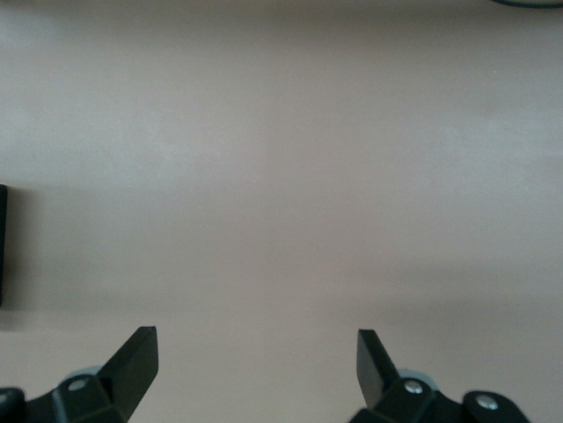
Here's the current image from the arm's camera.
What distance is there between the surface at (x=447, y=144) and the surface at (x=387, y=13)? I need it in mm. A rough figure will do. 232 mm
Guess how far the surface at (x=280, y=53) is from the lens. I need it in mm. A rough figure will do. 554 mm
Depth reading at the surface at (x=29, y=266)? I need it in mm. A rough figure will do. 594 mm
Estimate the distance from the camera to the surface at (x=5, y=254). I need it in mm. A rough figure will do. 594 mm
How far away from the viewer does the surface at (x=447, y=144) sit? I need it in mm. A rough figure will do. 549 mm
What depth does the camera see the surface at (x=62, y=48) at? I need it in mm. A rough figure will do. 570 mm
